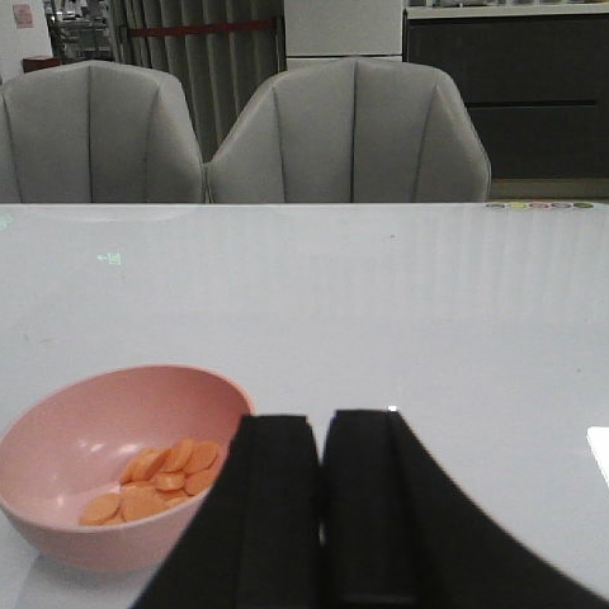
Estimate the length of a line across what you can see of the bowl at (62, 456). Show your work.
Real span ≈ 12.5 cm
Opposite edges: (51, 558), (157, 366)
Span in the image = √((157 - 51)² + (558 - 366)²) = 219 px
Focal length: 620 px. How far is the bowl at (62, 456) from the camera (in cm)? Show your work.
Distance from the camera = focal length × real span / span in the image = 620 × 12.5 / 219 = 35.4 cm
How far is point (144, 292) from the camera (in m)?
0.633
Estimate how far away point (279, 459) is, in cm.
10.0
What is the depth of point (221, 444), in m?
0.378
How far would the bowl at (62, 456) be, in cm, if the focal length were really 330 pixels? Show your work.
Distance from the camera = focal length × real span / span in the image = 330 × 12.5 / 219 = 18.8 cm
